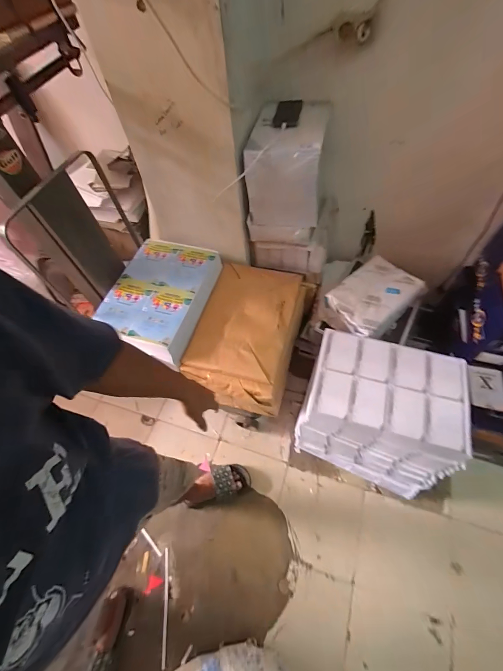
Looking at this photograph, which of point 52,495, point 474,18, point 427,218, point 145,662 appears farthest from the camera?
point 427,218

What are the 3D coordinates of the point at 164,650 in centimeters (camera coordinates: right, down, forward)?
(-27.2, 98.8, 93.9)

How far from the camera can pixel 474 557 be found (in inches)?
39.57

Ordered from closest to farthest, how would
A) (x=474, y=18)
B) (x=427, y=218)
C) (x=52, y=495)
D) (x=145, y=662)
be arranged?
(x=52, y=495) < (x=474, y=18) < (x=145, y=662) < (x=427, y=218)

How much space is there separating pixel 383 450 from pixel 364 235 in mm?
889

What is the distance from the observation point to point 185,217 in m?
1.13

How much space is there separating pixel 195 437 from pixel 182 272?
27.52 inches

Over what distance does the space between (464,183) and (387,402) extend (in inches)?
33.63

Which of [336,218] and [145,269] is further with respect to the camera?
[336,218]

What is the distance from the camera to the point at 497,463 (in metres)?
1.12

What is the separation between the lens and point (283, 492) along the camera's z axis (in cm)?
115.0

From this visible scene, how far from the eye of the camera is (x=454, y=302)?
4.582ft

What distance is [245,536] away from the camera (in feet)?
3.57

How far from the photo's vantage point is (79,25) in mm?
881

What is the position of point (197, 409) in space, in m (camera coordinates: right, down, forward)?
(-0.109, 0.151, 0.608)

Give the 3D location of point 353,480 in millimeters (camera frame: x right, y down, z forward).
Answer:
(389, 555, 1147)

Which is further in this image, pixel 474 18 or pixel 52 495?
pixel 474 18

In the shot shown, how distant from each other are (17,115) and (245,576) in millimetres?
2051

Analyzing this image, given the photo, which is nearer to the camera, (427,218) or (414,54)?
(414,54)

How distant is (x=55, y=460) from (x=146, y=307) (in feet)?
2.71

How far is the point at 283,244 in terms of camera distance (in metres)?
1.09

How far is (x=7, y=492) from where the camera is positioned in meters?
0.21

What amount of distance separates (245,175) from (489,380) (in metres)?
1.03
